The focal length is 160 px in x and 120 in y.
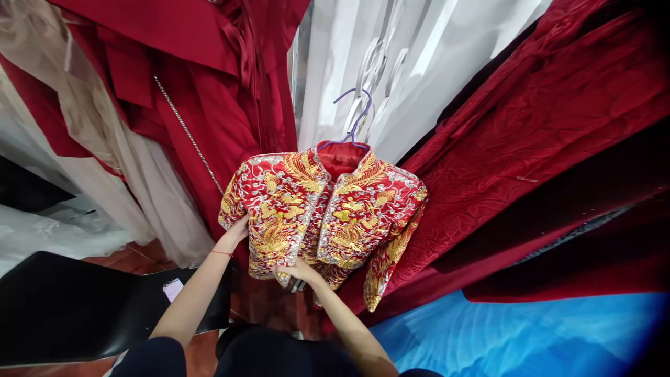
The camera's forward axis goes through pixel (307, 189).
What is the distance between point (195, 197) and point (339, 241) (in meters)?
0.581

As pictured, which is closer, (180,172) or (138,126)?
(138,126)

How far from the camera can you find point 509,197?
0.234 meters

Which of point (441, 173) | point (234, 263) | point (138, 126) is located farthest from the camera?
point (234, 263)

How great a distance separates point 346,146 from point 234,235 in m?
0.388

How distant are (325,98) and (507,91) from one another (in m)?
0.438

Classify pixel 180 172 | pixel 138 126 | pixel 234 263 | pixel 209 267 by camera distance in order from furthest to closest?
pixel 234 263 → pixel 180 172 → pixel 138 126 → pixel 209 267

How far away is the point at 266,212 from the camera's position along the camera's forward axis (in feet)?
1.288

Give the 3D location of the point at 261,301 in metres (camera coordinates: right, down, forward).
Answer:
(-0.331, 1.078, 1.190)

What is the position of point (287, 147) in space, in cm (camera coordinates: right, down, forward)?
(-7.4, -20.2, 60.0)

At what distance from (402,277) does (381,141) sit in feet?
1.764

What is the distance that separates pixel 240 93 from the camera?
404 mm

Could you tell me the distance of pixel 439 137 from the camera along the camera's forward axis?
308mm

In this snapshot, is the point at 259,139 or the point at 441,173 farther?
the point at 259,139

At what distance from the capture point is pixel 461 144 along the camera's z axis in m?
0.306

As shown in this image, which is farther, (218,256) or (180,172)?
(180,172)

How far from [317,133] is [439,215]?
525 millimetres

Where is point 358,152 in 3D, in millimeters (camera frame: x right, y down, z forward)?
(103, -99, 337)

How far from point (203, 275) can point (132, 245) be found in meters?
1.900

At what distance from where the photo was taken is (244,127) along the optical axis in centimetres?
44.5

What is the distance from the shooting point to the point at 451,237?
29.6 centimetres

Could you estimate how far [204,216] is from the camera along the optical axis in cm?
72.0

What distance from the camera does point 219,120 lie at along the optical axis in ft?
1.339
